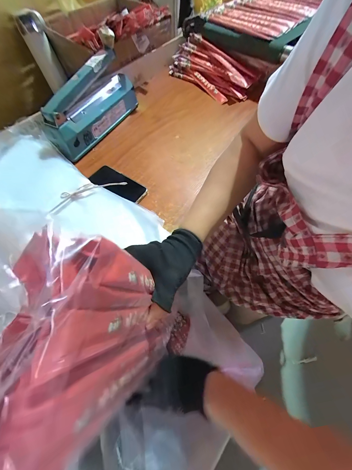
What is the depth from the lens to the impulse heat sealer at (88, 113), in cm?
54.4
